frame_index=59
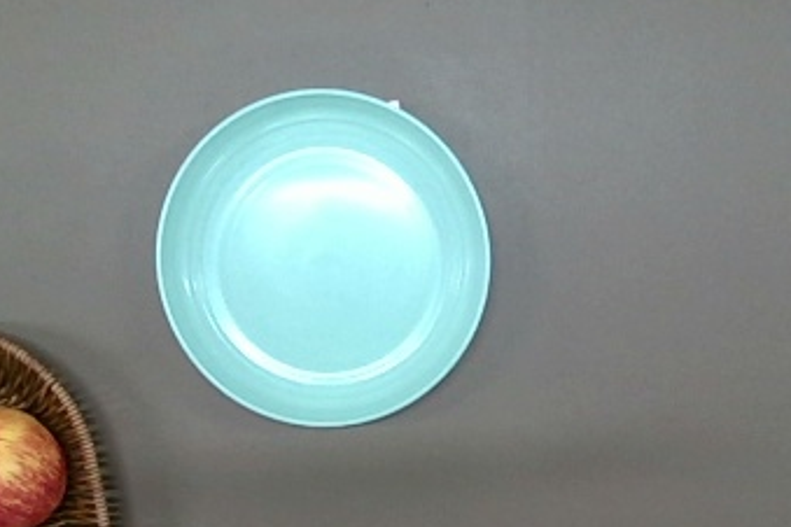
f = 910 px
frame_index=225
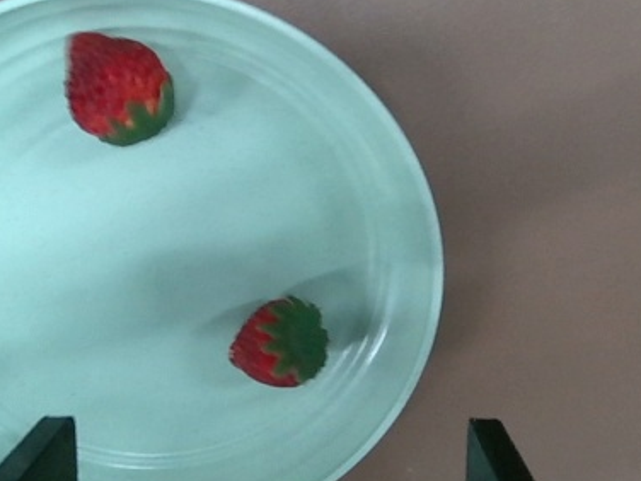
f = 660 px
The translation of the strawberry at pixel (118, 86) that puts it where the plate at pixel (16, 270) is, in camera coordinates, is 2 in left, 2 in down and 1 in forward.
